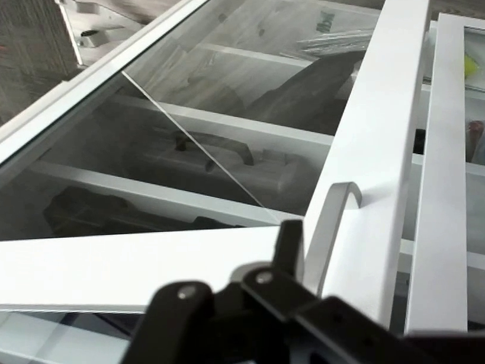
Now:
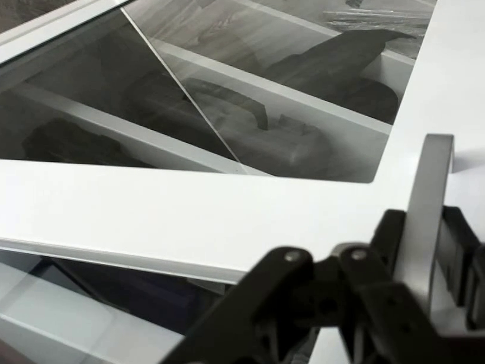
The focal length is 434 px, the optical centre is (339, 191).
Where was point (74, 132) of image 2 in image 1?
[85, 196]
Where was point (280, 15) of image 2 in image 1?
[255, 54]
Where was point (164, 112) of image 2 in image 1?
[161, 163]
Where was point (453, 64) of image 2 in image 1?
[373, 104]
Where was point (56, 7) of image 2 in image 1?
[60, 76]
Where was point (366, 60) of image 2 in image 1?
[338, 83]
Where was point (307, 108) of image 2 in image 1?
[286, 139]
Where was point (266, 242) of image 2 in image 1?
[220, 277]
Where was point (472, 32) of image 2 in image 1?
[393, 69]
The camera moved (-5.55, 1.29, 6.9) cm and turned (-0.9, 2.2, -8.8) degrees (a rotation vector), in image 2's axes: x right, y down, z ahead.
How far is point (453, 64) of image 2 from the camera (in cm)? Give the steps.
Match in image 1: (373, 104)
Lens distortion: small
With the camera's turn undone = (373, 104) rotated by (0.9, -2.2, 8.8) degrees = (370, 102)
Shift in x = 370 - 453 = -83 px
Pixels from centre = 370 - 339 = 31 px
Depth = (focal length * move right - pixels from centre * move ahead) / shift = (434 * (-5.55) - 31 * 6.9) / (-83) = (-2408.7 - 213.9) / (-83) = -2622.6 / (-83) = 31.6 cm
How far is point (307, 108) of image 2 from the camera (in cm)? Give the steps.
Match in image 1: (286, 139)
Lens distortion: small
With the camera's turn undone = (286, 139) rotated by (0.9, -2.2, 8.8) degrees = (278, 123)
Shift in x = 278 - 307 = -29 px
Pixels from centre = 278 - 339 = -61 px
Depth = (focal length * move right - pixels from centre * move ahead) / shift = (434 * (-5.55) - (-61) * 6.9) / (-29) = (-2408.7 - (-420.9)) / (-29) = -1987.8 / (-29) = 68.5 cm
